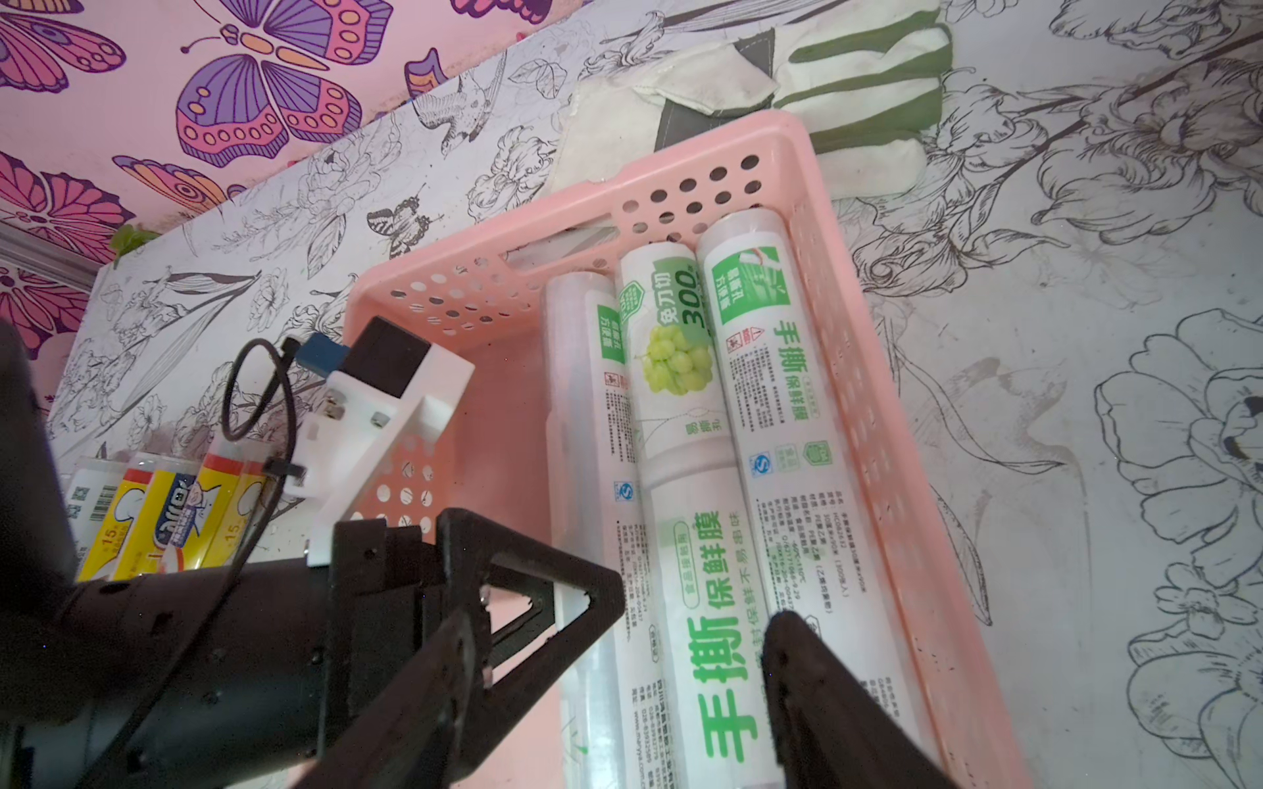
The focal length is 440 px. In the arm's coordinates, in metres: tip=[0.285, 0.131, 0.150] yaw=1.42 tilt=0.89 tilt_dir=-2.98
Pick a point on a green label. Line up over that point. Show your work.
Green label: pixel (747, 281)
Going straight down, the gripper lands at: (705, 609)
Offset right in the picture: about 0.028 m
Offset up in the picture: about 0.134 m
Picture right, in the arm's axes = (cos(yaw), sin(yaw)) = (cos(1.42), sin(1.42)) = (0.150, 0.989)
Picture up, in the arm's axes = (-sin(yaw), cos(yaw)) = (-0.989, 0.150)
Move = offset right * picture right + offset up * picture up = 0.028 * (0.150, 0.989) + 0.134 * (-0.989, 0.150) = (-0.128, 0.048) m
New position = tip + move = (0.285, 0.131) + (-0.128, 0.048) = (0.157, 0.179) m
Length of the move = sqrt((-0.128)^2 + 0.048^2) = 0.137 m
Lined up before the move (within 0.02 m)? 0.137 >= 0.02, so no
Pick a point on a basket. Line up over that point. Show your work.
Basket: pixel (462, 288)
Going straight down, the gripper lands at: (705, 609)
Offset right in the picture: about -0.134 m
Offset up in the picture: about 0.159 m
Picture right, in the arm's axes = (cos(yaw), sin(yaw)) = (cos(1.42), sin(1.42)) = (0.150, 0.989)
Picture up, in the arm's axes = (-sin(yaw), cos(yaw)) = (-0.989, 0.150)
Move = offset right * picture right + offset up * picture up = -0.134 * (0.150, 0.989) + 0.159 * (-0.989, 0.150) = (-0.177, -0.109) m
New position = tip + move = (0.285, 0.131) + (-0.177, -0.109) = (0.108, 0.022) m
Length of the move = sqrt((-0.177)^2 + (-0.109)^2) = 0.208 m
Lined up before the move (within 0.02 m)? 0.208 >= 0.02, so no
